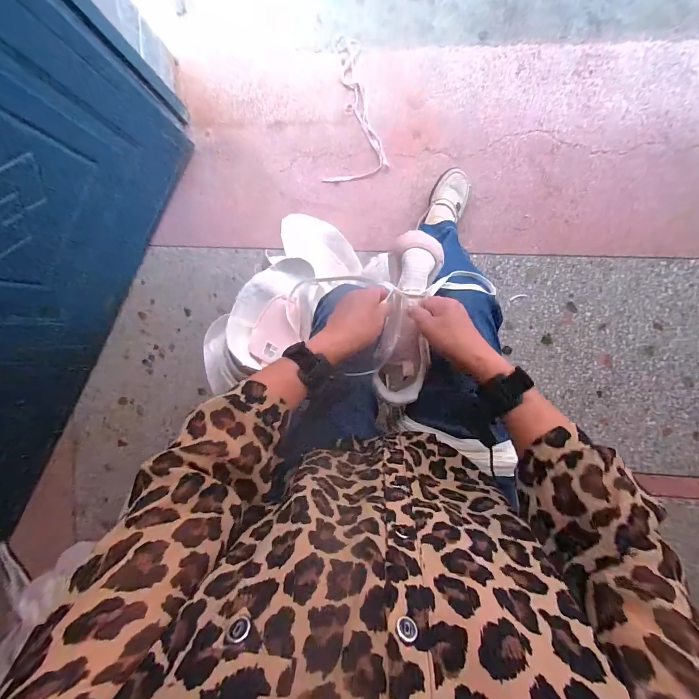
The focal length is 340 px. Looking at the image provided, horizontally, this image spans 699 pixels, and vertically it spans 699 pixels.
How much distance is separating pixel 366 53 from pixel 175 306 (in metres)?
0.890

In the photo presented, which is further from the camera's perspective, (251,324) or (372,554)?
(251,324)

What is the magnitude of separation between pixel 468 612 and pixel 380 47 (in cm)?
124.7

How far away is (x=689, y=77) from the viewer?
94.5cm

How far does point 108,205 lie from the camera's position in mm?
815

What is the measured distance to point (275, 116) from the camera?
0.946 metres

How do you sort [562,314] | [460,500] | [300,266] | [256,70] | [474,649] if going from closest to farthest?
[474,649], [460,500], [300,266], [562,314], [256,70]

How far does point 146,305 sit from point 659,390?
142.4cm

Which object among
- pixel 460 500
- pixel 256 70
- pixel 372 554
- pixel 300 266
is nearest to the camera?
pixel 372 554

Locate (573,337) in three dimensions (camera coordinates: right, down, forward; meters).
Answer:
(0.583, -0.031, 0.883)

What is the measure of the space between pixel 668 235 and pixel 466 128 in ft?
1.993

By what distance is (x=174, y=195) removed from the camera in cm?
96.5

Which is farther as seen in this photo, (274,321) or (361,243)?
(361,243)

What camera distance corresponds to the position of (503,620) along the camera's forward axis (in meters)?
0.198

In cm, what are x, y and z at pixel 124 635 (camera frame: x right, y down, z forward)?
(-12.3, 15.6, 18.4)

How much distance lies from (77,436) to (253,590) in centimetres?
112.3

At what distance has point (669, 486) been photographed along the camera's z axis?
966 mm

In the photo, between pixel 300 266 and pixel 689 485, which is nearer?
pixel 300 266

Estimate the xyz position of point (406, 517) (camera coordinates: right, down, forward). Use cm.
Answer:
(4.8, 14.2, 28.6)

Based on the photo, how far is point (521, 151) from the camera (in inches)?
35.52

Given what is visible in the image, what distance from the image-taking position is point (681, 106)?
937 millimetres

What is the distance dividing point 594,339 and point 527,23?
35.36 inches

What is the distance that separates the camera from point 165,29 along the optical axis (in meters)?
1.089
